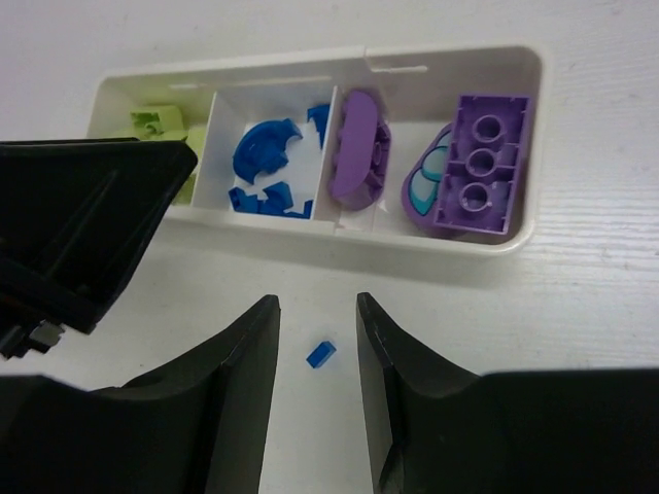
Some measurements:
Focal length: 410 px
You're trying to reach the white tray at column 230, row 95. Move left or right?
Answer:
left
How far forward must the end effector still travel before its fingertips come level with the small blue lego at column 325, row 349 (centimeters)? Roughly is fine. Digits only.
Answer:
3
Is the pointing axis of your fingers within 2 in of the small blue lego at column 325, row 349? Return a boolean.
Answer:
false
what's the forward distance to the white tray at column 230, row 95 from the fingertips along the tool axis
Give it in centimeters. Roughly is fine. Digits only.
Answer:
17
